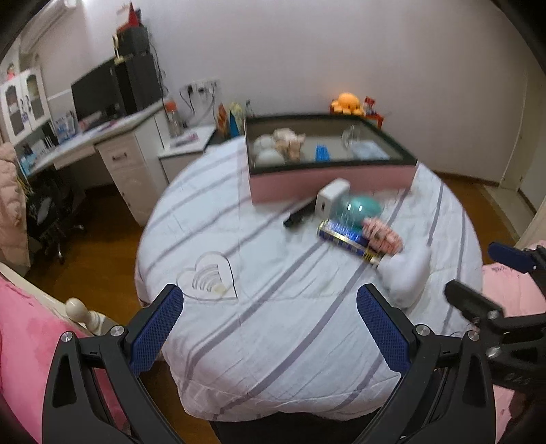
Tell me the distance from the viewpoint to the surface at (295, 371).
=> 14.4cm
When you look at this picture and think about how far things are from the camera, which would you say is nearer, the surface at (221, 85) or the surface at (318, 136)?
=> the surface at (318, 136)
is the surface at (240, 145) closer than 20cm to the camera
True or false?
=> false
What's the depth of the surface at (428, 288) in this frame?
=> 18.0cm
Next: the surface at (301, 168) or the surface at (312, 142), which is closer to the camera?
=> the surface at (301, 168)
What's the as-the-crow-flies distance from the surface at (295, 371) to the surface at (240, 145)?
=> 42.6cm
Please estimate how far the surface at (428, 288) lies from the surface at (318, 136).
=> 38.7cm
